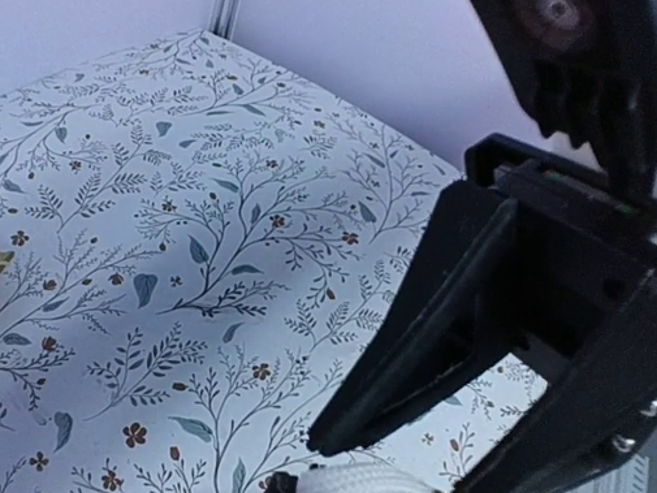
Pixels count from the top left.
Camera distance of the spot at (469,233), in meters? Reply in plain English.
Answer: The z-distance from the camera to the spot at (469,233) is 0.108m.
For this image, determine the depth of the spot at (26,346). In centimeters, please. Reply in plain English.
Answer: From the viewpoint of this photo, the spot at (26,346) is 26.1cm away.
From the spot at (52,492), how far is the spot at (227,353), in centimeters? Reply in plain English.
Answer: The straight-line distance between the spot at (52,492) and the spot at (227,353) is 16.2cm.
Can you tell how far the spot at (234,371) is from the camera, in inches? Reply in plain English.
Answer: The distance between the lens and the spot at (234,371) is 12.2in.
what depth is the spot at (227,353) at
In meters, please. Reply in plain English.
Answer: The spot at (227,353) lies at roughly 0.318m from the camera.
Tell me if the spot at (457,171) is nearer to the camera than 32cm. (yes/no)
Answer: no
